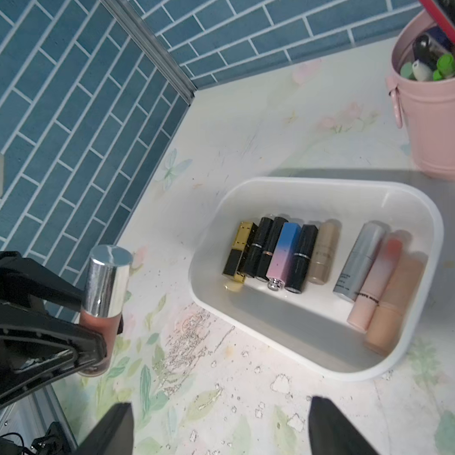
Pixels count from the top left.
Straight-line distance, gripper fingertips to the storage box at pixel column 323, row 183? Answer in centimetres.
Answer: 26.1 centimetres
